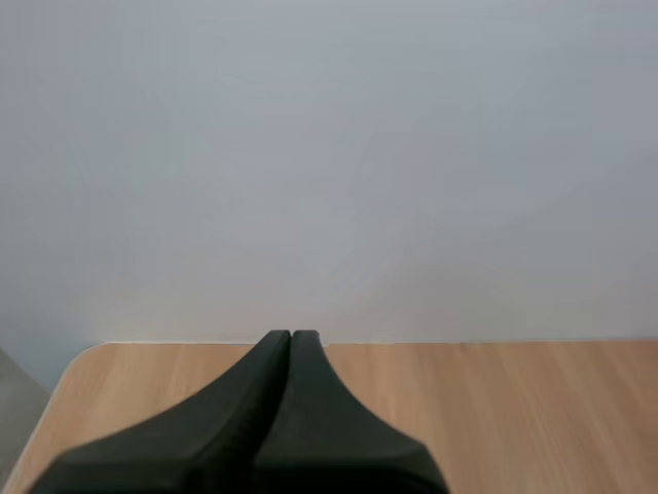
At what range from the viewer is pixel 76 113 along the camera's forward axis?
0.32m

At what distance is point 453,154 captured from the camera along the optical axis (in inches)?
14.46

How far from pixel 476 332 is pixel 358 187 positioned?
31.0 cm

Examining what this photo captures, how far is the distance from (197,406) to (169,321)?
0.50 metres

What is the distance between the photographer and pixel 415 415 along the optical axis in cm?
50.4

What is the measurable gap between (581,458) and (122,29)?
2.077 ft

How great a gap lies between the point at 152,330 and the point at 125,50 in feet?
1.22

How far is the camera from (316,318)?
530 millimetres

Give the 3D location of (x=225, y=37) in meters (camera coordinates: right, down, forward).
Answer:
(-0.081, -0.153, 0.291)

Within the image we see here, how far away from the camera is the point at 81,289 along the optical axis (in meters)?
0.48

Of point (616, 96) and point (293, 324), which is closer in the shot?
point (616, 96)

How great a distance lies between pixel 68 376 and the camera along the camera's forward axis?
0.53m

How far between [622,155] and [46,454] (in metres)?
0.69

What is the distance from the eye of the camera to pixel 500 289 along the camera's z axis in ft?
1.65

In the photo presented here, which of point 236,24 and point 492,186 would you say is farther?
point 492,186

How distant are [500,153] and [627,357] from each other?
1.388 ft

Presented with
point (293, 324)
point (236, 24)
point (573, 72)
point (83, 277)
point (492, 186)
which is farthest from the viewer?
point (293, 324)

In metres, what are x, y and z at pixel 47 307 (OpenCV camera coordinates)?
(-0.363, 0.077, 0.498)

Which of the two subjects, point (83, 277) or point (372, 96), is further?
point (83, 277)

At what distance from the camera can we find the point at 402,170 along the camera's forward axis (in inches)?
14.81

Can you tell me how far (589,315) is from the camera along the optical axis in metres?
0.55

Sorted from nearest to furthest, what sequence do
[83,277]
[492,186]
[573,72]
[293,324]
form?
[573,72]
[492,186]
[83,277]
[293,324]

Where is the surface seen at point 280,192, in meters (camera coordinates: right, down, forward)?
(-0.054, -0.051, 0.387)
